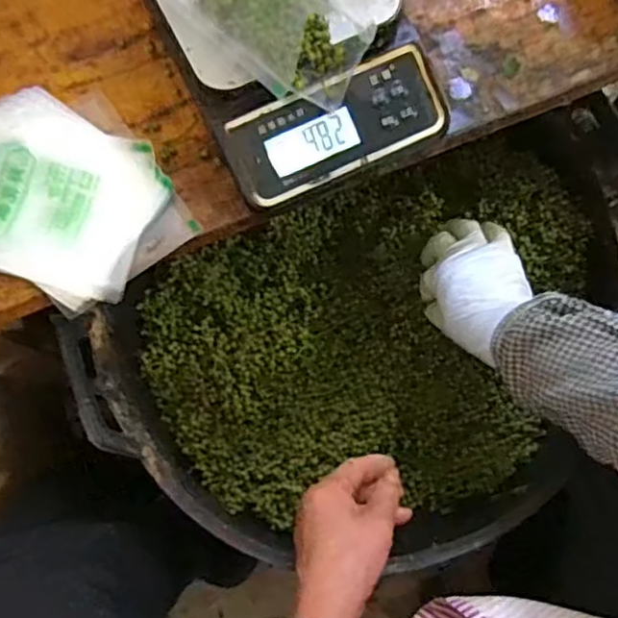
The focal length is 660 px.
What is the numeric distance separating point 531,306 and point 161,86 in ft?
1.014

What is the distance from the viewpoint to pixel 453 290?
508mm

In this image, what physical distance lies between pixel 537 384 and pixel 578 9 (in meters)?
0.285

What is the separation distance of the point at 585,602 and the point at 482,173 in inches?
17.49

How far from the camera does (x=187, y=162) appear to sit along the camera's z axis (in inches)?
18.70

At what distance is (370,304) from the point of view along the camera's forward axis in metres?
0.631

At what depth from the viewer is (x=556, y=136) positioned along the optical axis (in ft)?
1.954

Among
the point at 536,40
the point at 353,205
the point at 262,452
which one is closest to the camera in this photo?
the point at 536,40

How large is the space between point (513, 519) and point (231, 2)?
412 millimetres

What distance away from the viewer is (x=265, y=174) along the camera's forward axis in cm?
44.4

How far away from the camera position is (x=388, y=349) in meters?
0.618

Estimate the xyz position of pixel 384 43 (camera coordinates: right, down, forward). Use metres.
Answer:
(0.052, -0.176, 0.451)

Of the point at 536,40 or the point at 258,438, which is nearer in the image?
the point at 536,40

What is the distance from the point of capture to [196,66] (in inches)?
17.19

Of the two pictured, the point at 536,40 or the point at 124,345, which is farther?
the point at 124,345

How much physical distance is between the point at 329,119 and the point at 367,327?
23.0cm

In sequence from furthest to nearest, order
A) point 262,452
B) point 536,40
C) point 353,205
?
point 353,205, point 262,452, point 536,40

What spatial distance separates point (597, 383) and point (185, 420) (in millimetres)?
348

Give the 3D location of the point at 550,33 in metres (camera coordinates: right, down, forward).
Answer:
(0.178, -0.201, 0.488)

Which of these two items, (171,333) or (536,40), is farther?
(171,333)

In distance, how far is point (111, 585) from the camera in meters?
0.441

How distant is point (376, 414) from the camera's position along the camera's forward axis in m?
0.603

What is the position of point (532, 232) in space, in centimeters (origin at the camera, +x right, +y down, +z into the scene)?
(20.5, -6.8, 59.5)
